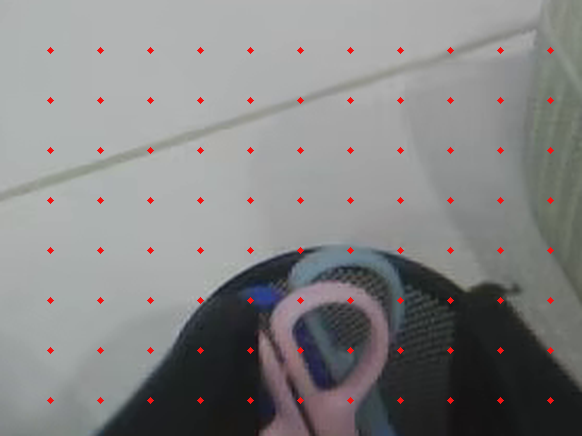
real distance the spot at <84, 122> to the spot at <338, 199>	10.5cm
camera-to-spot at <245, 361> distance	10.5cm
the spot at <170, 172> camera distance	39.1cm
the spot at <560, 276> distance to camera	37.3cm
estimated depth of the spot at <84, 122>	40.4cm
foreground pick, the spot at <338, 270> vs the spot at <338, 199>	the spot at <338, 270>
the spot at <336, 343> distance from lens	24.6cm
